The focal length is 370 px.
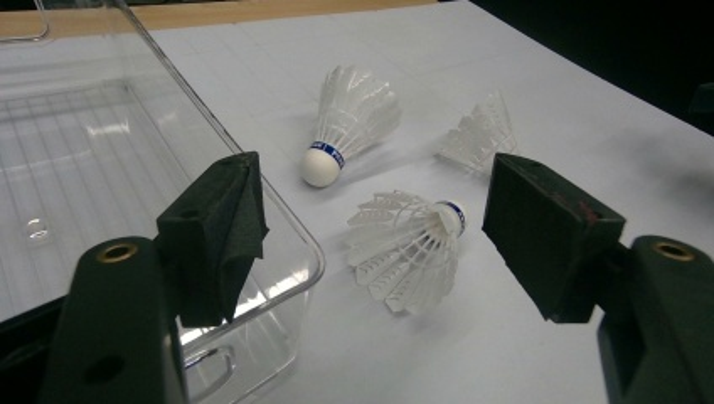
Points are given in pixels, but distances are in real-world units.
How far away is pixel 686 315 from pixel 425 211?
0.478ft

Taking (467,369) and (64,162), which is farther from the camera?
(64,162)

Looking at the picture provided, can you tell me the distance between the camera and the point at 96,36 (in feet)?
1.020

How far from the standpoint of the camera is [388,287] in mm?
202

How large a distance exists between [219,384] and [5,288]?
0.105m

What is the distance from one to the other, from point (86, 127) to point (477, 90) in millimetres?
355

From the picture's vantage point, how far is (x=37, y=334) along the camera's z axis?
0.061 m

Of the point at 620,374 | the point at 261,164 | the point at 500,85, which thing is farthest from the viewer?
the point at 500,85

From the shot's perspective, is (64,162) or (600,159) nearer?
(64,162)

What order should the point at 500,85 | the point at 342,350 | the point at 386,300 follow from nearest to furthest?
the point at 342,350 < the point at 386,300 < the point at 500,85

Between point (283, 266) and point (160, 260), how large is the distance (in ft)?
0.179

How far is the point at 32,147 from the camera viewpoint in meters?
0.216

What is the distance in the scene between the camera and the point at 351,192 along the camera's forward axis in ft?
0.809

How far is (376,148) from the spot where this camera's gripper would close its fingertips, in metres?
0.182

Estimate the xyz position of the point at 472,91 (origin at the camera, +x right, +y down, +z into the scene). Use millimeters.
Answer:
(123, -119, 391)

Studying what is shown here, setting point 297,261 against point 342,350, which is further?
point 342,350

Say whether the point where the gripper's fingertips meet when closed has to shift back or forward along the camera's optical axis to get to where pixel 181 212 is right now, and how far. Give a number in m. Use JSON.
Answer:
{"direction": "back", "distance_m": 0.035}

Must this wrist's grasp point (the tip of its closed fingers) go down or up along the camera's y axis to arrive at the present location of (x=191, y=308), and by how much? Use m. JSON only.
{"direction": "down", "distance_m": 0.027}

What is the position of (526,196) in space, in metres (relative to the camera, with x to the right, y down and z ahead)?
(0.042, -0.002, 0.090)

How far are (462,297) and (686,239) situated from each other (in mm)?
217

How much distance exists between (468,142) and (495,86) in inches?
7.53

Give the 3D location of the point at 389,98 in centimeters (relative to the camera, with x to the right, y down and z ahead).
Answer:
(2.2, -7.1, 24.8)

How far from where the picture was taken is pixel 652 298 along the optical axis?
0.060 m

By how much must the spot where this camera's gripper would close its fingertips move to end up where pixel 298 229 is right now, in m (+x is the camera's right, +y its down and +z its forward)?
(-0.024, 0.014, 0.012)

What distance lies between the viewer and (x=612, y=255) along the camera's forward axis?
7.5cm

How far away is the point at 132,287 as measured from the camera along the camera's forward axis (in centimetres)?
6.1

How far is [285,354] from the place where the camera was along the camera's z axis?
16.5 cm
